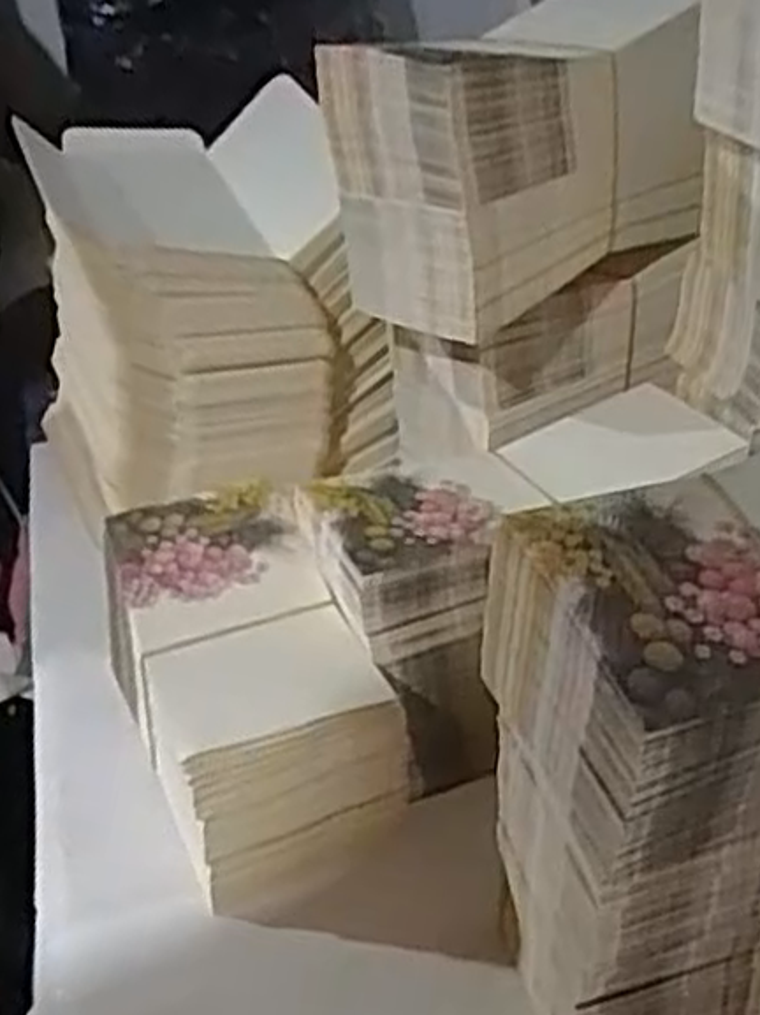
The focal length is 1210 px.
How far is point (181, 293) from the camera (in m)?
0.575
